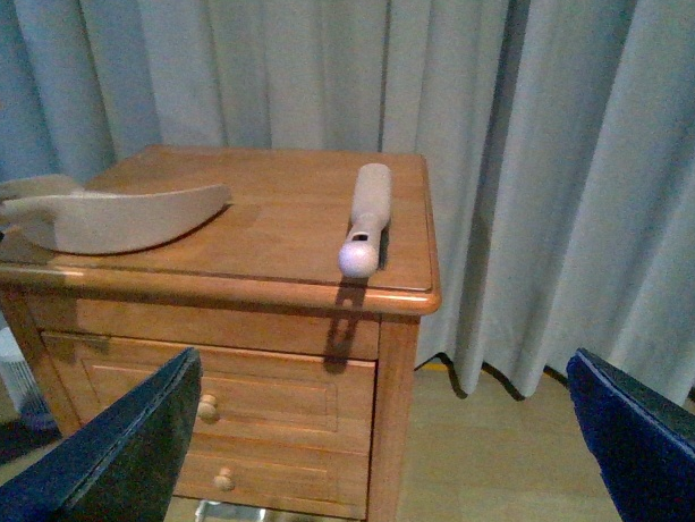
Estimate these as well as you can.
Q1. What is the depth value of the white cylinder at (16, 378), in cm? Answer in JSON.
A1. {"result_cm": 76}

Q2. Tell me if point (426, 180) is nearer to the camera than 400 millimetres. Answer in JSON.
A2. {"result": false}

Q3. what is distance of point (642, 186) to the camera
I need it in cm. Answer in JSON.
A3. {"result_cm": 72}

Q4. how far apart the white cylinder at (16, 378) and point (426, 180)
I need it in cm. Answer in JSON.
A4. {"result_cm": 75}

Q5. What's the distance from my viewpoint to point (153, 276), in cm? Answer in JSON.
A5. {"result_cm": 42}

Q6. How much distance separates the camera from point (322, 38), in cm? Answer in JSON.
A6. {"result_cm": 69}

